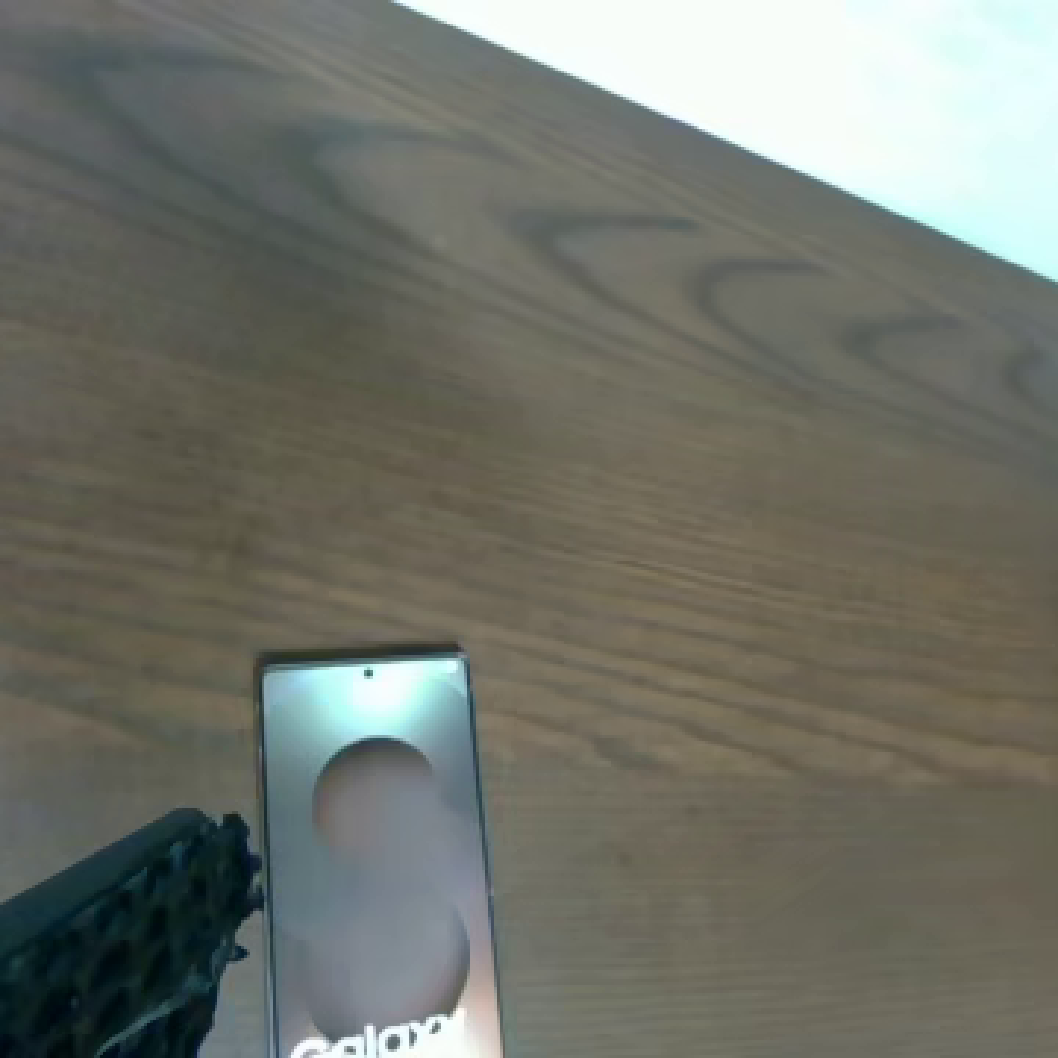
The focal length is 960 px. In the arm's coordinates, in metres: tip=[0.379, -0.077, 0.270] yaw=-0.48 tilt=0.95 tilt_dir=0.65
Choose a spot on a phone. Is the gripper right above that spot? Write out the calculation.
Phone: at (374, 833)
Spot straight below the gripper: (231, 888)
Error right in the picture: about 0.043 m
Error up in the picture: about 0.019 m
Picture right, in the arm's axes = (cos(yaw), sin(yaw)) = (cos(-0.48), sin(-0.48)) = (0.887, -0.462)
Picture up, in the arm's axes = (-sin(yaw), cos(yaw)) = (0.462, 0.887)
Move = error right * picture right + error up * picture up = 0.043 * (0.887, -0.462) + 0.019 * (0.462, 0.887) = (0.047, -0.003) m
Goal = tip + move = (0.379, -0.077) + (0.047, -0.003) = (0.426, -0.080) m
Length of the move = sqrt(0.047^2 + (-0.003)^2) = 0.047 m
Lined up (within 0.02 m)? 0.047 >= 0.02, so no
